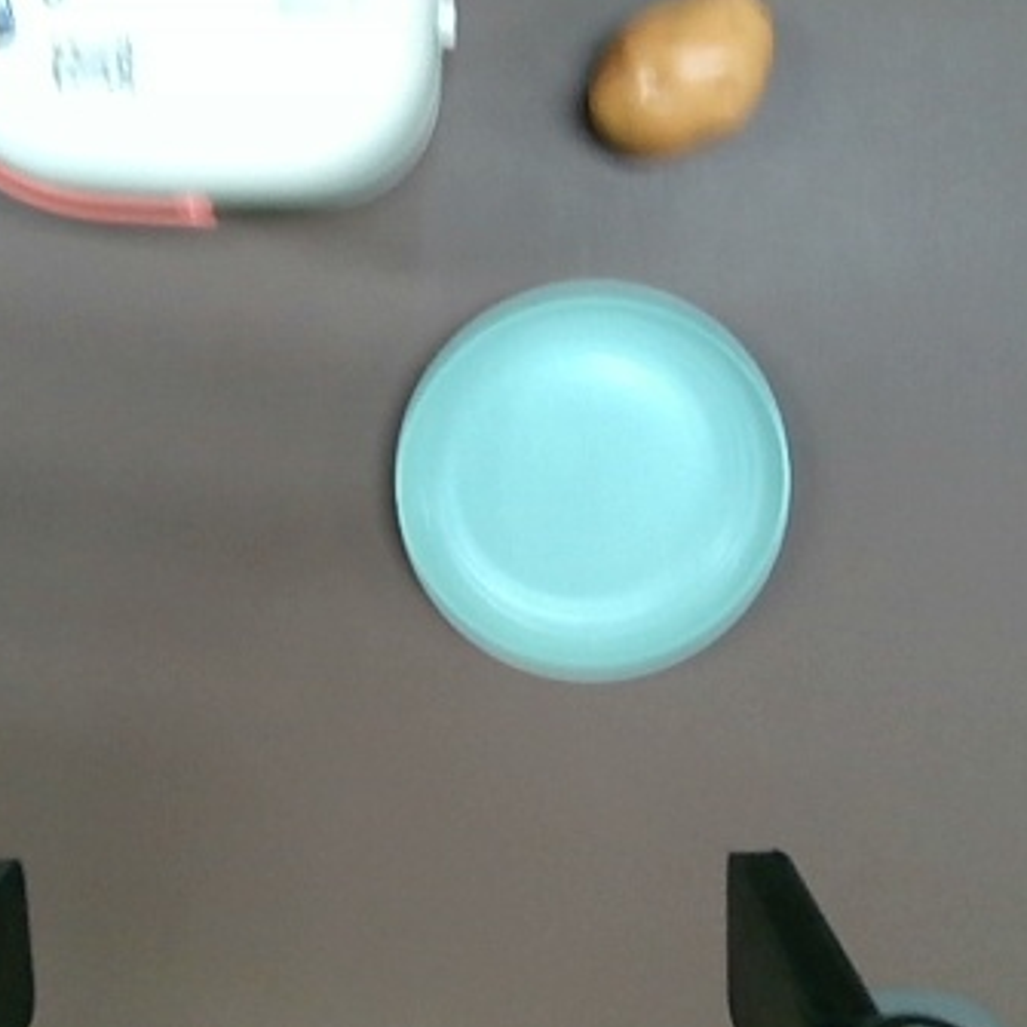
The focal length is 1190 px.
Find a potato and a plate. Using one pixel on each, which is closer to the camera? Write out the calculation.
Potato: at (679, 81), depth ≈ 53.6 cm
Plate: at (590, 449), depth ≈ 61.3 cm
Depths: 53.6 < 61.3
Closer: potato
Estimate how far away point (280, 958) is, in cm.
66.7
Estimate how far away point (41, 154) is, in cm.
43.2
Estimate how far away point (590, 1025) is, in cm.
66.8
